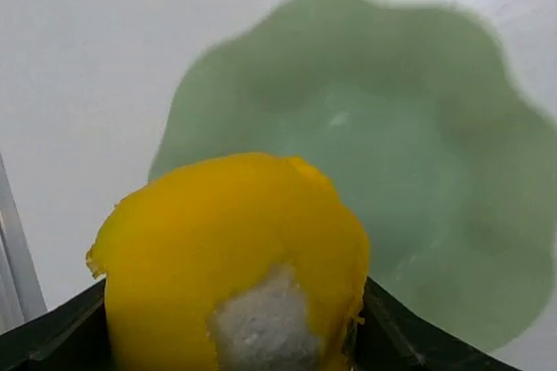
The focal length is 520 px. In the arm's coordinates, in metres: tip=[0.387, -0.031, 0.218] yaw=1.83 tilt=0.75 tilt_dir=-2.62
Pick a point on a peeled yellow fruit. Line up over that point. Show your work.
Peeled yellow fruit: at (230, 281)
Spot straight below the gripper: (241, 285)
Offset right in the image ≈ 0.009 m (as if seen from straight overhead; perspective puts the point's pixel left of the landing spot)
Offset up in the image ≈ 0.012 m
Image right, in the arm's axes = (cos(yaw), sin(yaw)) = (cos(1.83), sin(1.83)) = (-0.256, 0.967)
Image up, in the arm's axes = (-sin(yaw), cos(yaw)) = (-0.967, -0.256)
Move = offset right × image right + offset up × image up = 0.009 × (-0.256, 0.967) + 0.012 × (-0.967, -0.256) = (-0.014, 0.006) m
Goal = tip + move = (0.387, -0.031) + (-0.014, 0.006) = (0.373, -0.025) m
Distance to move = √((-0.014)² + 0.006²) = 0.015 m
Lined up already (within 0.02 m)? 0.015 < 0.02, so yes
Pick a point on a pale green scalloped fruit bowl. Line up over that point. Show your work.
Pale green scalloped fruit bowl: at (442, 168)
Spot straight below the gripper: (241, 285)
Offset right in the image ≈ 0.072 m
Offset up in the image ≈ 0.024 m
Image right, in the arm's axes = (cos(yaw), sin(yaw)) = (cos(1.83), sin(1.83)) = (-0.256, 0.967)
Image up, in the arm's axes = (-sin(yaw), cos(yaw)) = (-0.967, -0.256)
Move = offset right × image right + offset up × image up = 0.072 × (-0.256, 0.967) + 0.024 × (-0.967, -0.256) = (-0.042, 0.063) m
Goal = tip + move = (0.387, -0.031) + (-0.042, 0.063) = (0.345, 0.032) m
Distance to move = √((-0.042)² + 0.063²) = 0.076 m
Lined up already (within 0.02 m)? 0.076 ≥ 0.02, so no
